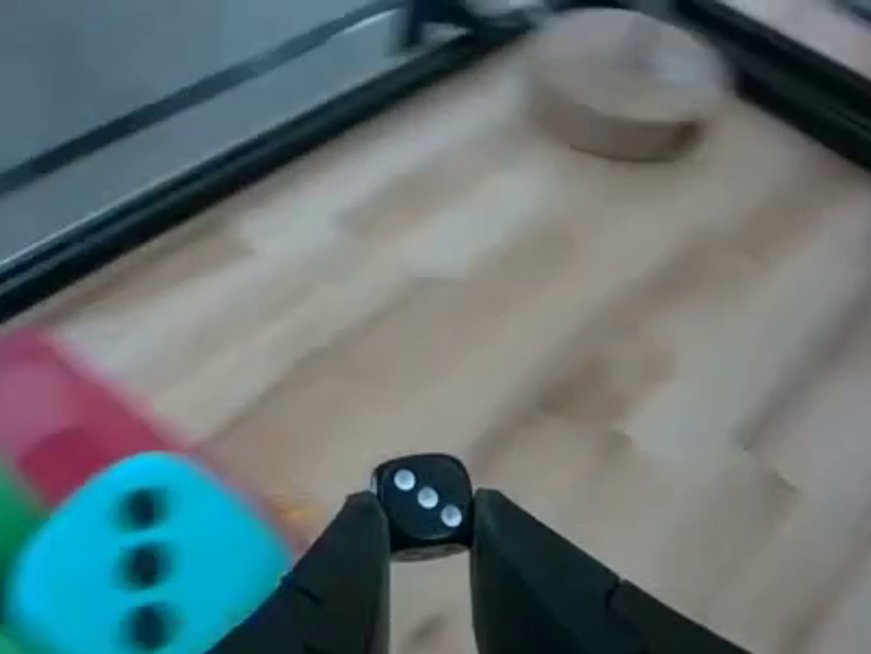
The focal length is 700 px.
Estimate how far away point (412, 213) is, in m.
0.46
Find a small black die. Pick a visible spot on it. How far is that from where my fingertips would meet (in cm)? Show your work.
Where the fingertips would meet: at (432, 519), depth ≈ 11.0 cm
Small black die: at (421, 486), depth ≈ 10.5 cm
Ahead = object depth - fingertip depth = 10.5 - 11.0 = -0.5 cm
Right of the fingertips ≈ -0.2 cm
Down from the fingertips ≈ -0.6 cm
Total distance = √(ahead² + right² + down²) = √((-0.5)² + (-0.2)² + (-0.6)²) = 0.8 cm
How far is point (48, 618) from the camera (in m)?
0.23
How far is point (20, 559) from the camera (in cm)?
24.3
